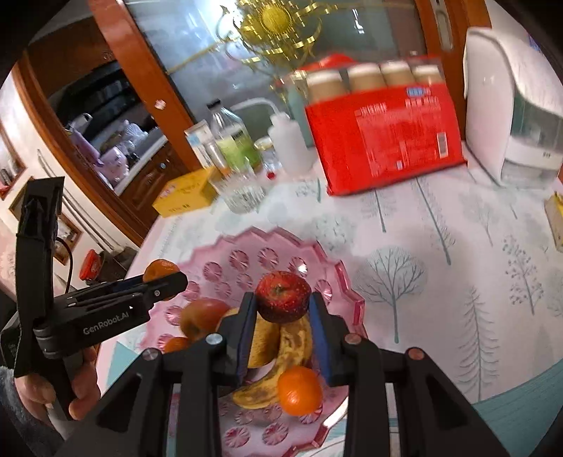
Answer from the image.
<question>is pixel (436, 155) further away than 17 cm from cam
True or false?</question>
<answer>true</answer>
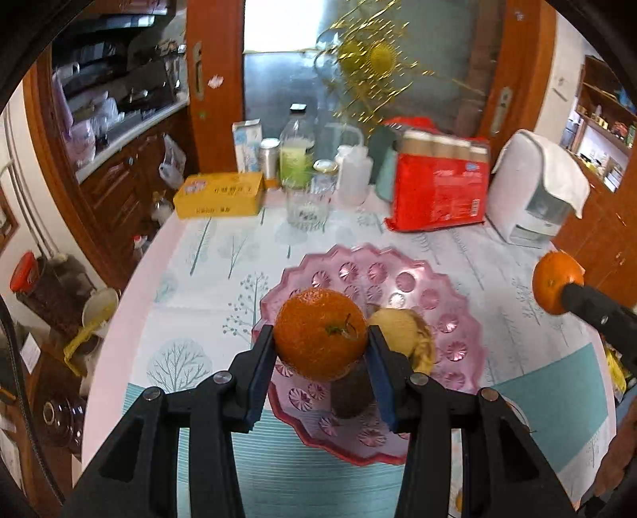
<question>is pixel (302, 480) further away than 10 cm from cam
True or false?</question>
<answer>true</answer>
